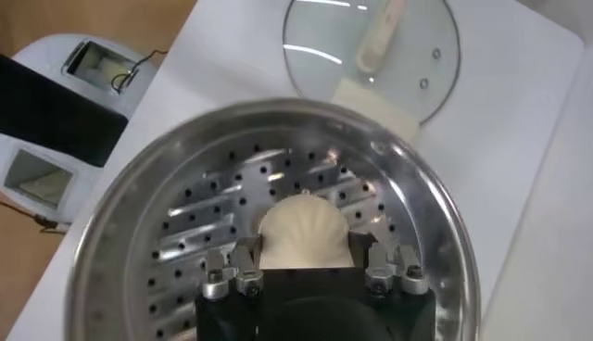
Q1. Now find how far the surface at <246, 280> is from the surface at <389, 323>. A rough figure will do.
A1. 68 millimetres

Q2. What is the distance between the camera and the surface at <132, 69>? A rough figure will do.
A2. 1012 millimetres

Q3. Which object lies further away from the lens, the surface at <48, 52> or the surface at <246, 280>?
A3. The surface at <48, 52>

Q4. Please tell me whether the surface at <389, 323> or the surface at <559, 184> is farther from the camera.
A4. The surface at <559, 184>

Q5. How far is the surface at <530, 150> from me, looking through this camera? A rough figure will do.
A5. 497 millimetres

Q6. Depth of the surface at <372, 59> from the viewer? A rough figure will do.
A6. 467 millimetres

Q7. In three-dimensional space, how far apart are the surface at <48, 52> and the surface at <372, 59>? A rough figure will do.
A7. 1060 millimetres

